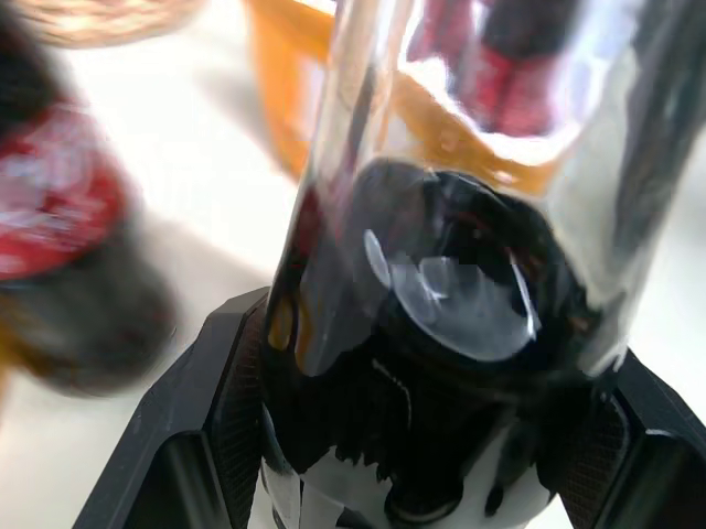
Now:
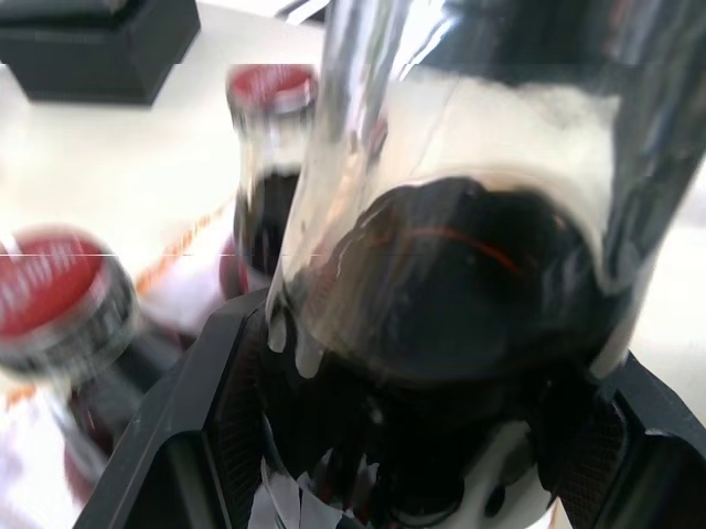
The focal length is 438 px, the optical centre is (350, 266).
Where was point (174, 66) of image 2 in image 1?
out of view
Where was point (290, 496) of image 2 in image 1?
on the gripper
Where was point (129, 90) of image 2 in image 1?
out of view
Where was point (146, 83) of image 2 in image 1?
out of view
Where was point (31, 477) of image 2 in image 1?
out of view
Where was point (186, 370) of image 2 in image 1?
on the gripper
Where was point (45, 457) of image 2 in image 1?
out of view
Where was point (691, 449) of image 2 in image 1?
on the gripper
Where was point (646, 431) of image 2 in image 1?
on the gripper
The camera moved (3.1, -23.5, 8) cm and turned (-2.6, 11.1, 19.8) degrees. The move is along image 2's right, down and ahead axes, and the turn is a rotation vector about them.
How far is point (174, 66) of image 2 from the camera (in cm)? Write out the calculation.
Same point in image 1: out of view, so can't triangulate
Depth by eye ≈ 47.9 cm
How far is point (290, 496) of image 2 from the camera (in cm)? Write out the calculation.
Same point in image 1: it moves with the camera, so can't triangulate
Depth by eye ≈ 7.0 cm
